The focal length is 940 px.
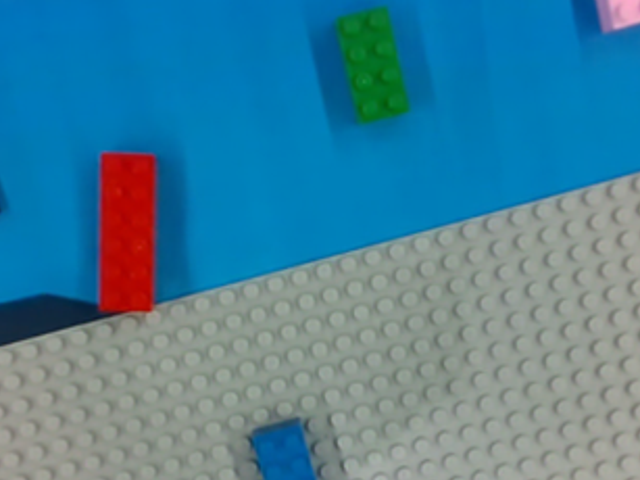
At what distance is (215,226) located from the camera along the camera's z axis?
297 mm

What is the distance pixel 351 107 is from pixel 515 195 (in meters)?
0.06

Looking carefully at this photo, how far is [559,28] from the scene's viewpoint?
0.977ft

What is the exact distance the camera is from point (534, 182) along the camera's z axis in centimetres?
30.1

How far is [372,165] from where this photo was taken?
29.8 centimetres

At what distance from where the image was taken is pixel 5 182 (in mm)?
294

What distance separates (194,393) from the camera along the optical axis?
0.30m

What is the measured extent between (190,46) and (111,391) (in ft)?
0.36

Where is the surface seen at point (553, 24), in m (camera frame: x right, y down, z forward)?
(0.072, -0.066, 0.298)

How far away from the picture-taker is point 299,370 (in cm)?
30.0

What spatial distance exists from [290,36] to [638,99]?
4.36 inches

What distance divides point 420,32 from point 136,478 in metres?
0.17

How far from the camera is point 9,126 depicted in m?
0.29

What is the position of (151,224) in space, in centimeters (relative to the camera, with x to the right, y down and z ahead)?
(-5.1, -0.5, 28.6)

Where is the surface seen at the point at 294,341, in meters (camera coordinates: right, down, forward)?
(-0.008, 0.032, 0.299)

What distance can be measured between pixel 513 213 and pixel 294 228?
0.228ft

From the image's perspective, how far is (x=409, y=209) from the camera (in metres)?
0.30

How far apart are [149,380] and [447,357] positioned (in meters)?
0.10
